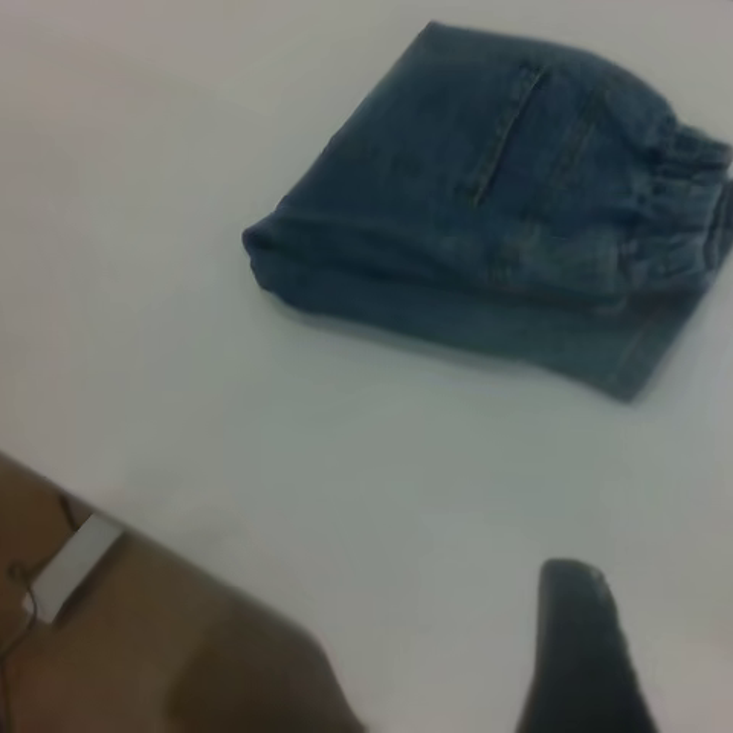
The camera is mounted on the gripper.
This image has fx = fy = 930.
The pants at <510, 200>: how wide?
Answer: 26.2 centimeters
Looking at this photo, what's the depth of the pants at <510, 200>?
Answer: 57.4 centimeters
